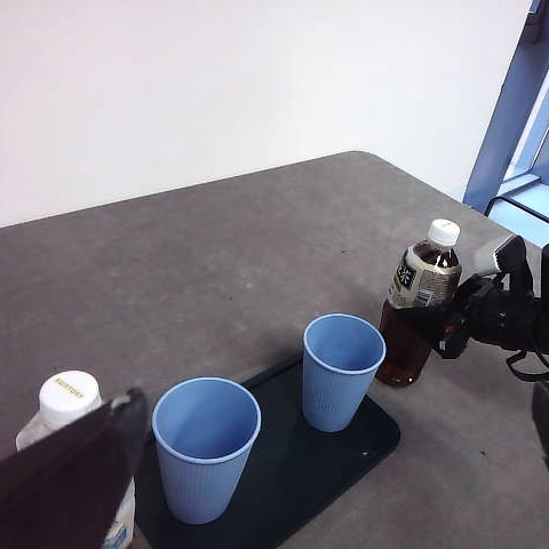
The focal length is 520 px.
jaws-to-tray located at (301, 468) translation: 41 millimeters left, 293 millimeters down, 316 millimeters forward
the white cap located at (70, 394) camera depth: 295 millimeters
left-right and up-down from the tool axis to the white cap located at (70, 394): 154 millimeters left, 95 millimeters down
